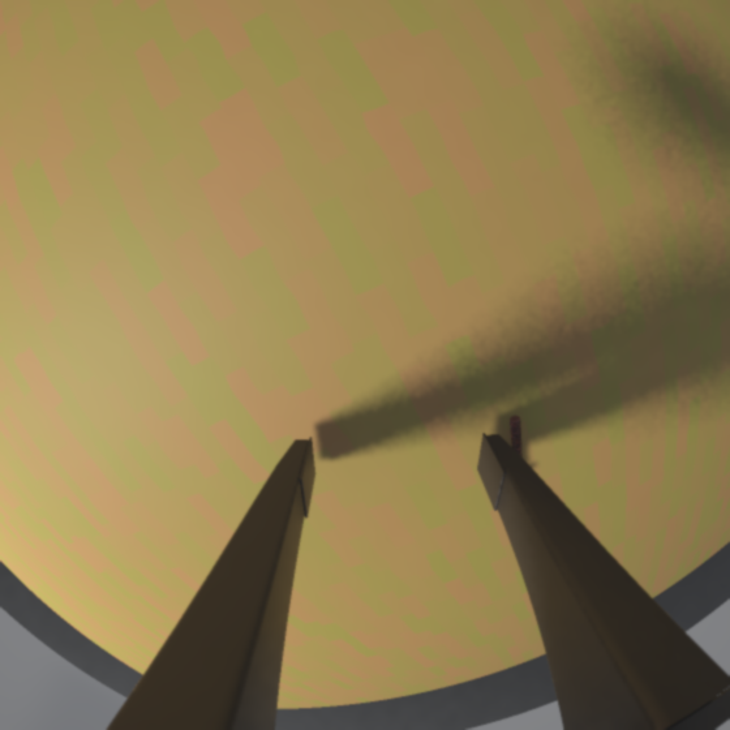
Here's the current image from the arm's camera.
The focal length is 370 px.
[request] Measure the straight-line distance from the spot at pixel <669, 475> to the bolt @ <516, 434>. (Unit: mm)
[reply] 114
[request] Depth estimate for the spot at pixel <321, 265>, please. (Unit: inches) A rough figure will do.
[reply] 4
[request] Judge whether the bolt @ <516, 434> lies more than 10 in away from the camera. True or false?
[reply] false
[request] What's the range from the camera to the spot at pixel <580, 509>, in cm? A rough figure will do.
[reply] 14
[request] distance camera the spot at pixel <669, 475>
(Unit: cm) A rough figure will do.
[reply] 14
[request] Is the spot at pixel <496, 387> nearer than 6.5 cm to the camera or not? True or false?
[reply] false
